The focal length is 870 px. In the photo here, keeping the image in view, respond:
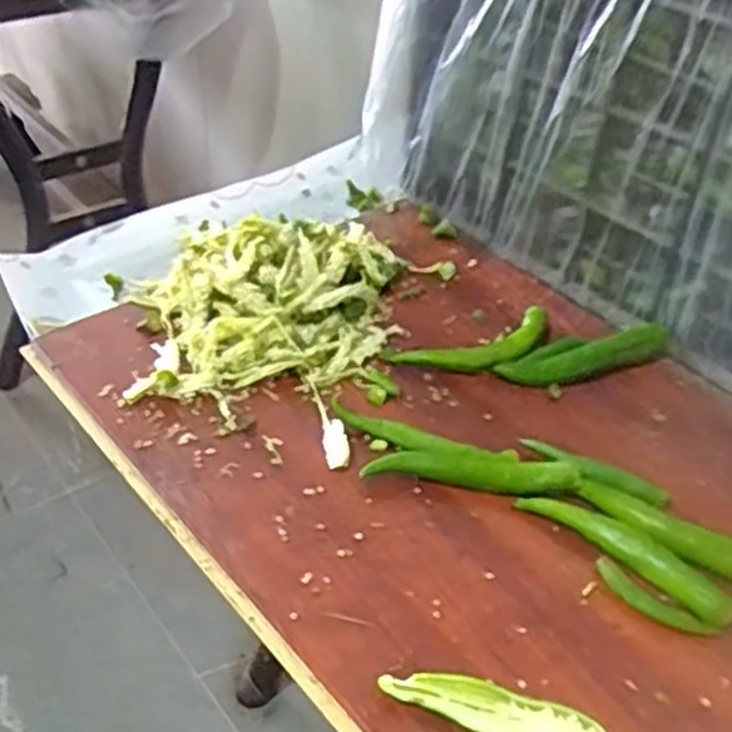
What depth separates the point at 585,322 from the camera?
737 mm

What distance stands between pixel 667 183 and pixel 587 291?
0.107 metres

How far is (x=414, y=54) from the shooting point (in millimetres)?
770

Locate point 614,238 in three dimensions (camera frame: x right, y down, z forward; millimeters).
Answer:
(189, -92, 708)

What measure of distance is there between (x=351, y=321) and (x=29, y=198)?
3.628 ft

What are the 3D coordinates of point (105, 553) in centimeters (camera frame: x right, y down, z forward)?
(-43.4, 31.2, 138.0)

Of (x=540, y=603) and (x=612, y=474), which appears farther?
(x=612, y=474)

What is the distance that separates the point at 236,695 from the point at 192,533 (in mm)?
781

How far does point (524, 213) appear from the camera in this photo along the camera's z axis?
76.3 centimetres

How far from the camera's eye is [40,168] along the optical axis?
1.540 meters

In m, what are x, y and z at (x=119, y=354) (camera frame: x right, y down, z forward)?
(-0.189, -0.007, 0.657)

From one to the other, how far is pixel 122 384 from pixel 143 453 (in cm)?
7.3

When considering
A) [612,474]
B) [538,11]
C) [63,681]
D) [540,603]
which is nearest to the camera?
[540,603]

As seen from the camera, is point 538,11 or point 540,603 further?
point 538,11

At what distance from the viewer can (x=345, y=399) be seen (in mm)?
626

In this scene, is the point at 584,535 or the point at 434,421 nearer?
the point at 584,535

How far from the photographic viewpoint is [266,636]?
47.5cm

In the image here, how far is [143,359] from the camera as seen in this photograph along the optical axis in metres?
0.649

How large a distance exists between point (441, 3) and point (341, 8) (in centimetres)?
80.2

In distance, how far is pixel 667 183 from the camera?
67.0 centimetres

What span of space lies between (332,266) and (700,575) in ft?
1.175

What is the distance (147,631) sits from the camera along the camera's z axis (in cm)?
130.4

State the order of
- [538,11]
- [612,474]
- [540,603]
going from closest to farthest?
[540,603]
[612,474]
[538,11]
